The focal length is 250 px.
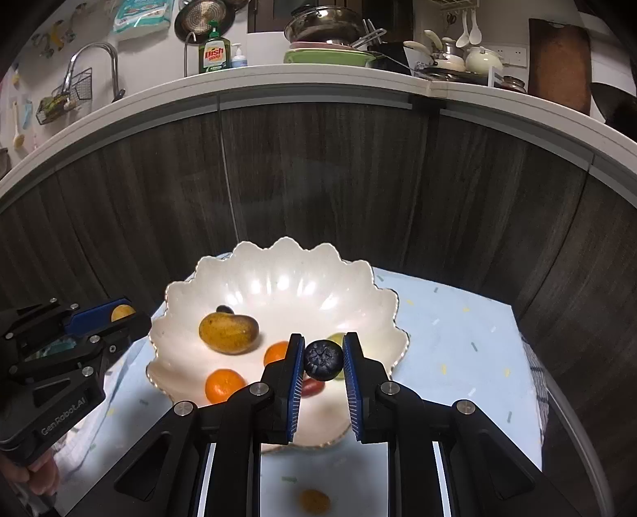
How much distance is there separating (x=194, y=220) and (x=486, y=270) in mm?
592

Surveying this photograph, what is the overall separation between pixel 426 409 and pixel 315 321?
263 millimetres

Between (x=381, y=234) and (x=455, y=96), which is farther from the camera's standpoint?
(x=381, y=234)

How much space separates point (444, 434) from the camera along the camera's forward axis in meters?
0.058

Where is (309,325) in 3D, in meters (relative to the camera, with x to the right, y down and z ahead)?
(-0.012, 0.087, 0.319)

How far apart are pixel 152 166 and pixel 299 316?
0.388 m

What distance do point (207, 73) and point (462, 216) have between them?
549mm

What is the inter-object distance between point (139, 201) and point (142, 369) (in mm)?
330

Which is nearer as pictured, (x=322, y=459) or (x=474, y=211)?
(x=322, y=459)

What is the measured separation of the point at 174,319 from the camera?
265 millimetres

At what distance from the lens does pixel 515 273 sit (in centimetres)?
33.9

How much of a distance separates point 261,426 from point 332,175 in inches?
19.68

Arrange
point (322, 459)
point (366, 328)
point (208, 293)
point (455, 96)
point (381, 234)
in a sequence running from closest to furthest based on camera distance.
1. point (322, 459)
2. point (366, 328)
3. point (208, 293)
4. point (455, 96)
5. point (381, 234)

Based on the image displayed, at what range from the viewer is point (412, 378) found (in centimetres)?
25.3

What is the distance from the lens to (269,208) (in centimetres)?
50.8

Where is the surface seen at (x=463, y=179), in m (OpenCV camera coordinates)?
(0.288, -0.162, 0.426)

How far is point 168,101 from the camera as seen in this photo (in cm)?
30.9

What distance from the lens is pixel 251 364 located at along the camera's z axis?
267 mm

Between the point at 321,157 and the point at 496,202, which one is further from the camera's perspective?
the point at 321,157

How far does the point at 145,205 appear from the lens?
413mm

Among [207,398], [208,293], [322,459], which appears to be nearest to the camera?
[322,459]

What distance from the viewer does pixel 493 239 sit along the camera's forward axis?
0.380m

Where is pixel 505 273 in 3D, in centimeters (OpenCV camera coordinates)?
(33.7, 2.1, 36.2)
